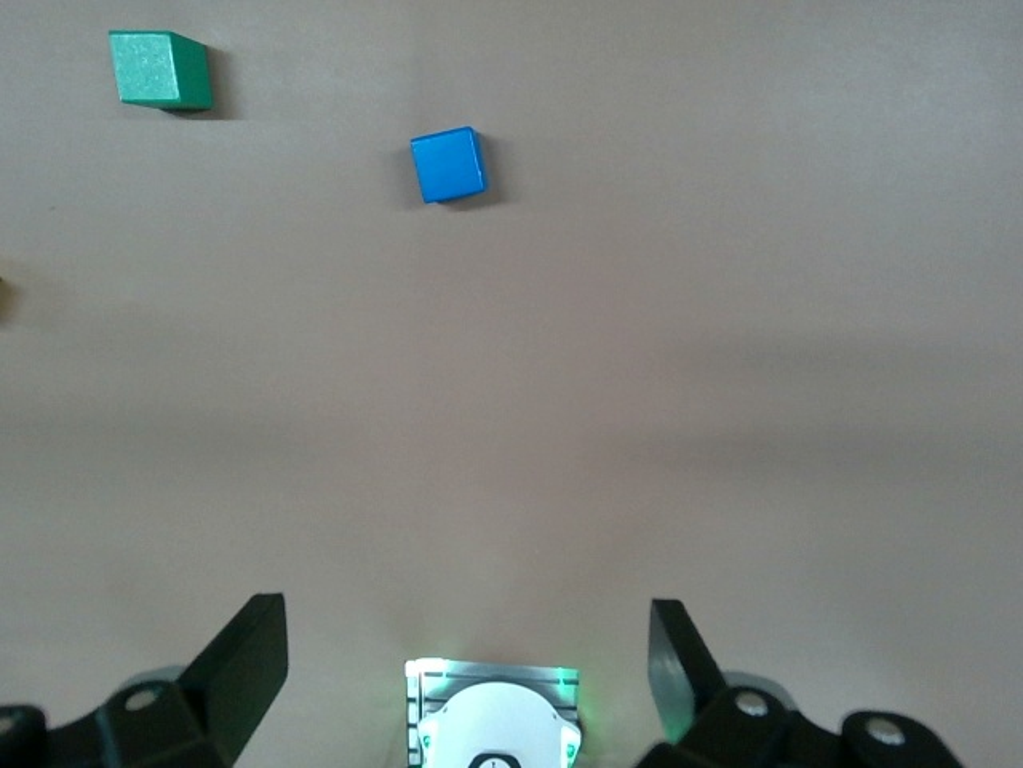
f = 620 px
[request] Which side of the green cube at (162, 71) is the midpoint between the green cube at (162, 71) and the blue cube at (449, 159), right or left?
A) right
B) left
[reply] A
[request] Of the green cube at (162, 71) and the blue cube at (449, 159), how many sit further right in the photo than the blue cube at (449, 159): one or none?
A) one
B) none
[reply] B
